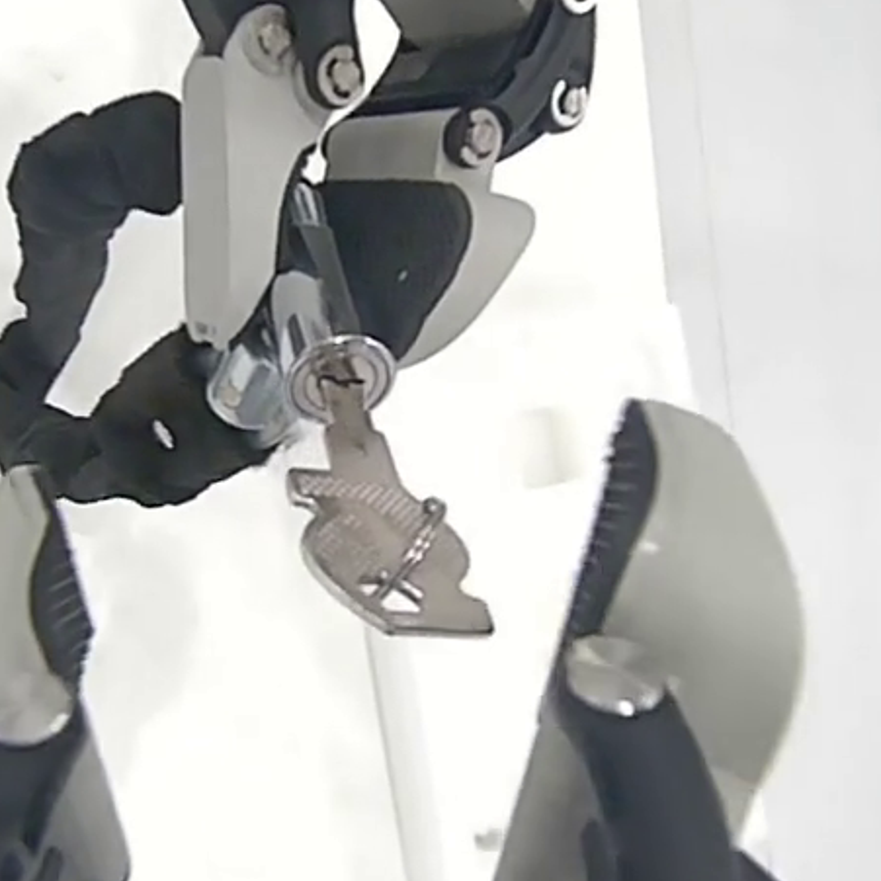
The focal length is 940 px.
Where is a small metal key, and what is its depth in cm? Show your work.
Pixel: (389, 553)
Endpoints: (312, 570), (417, 498)
Size in pixels = sqrt((417 - 312)^2 + (570 - 498)^2) = 127 px
Real size: about 1.9 cm
Distance from the camera = focal length * real size / size in pixels = 940 * 1.9 / 127 = 14.1 cm
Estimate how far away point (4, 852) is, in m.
0.075
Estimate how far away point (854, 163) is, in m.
1.600
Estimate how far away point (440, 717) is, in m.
0.451
